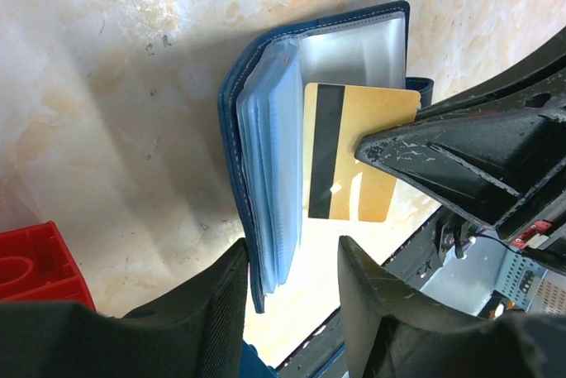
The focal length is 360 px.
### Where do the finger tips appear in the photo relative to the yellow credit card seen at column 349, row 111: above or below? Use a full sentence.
The finger tips appear below the yellow credit card seen at column 349, row 111 in the photo.

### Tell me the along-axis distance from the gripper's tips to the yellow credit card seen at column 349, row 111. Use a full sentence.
Along the gripper's pointing direction, the yellow credit card seen at column 349, row 111 lies ahead of the fingertips by 6 cm.

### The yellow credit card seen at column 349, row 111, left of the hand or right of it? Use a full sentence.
In the photo, the yellow credit card seen at column 349, row 111 is found to the right of the gripper.

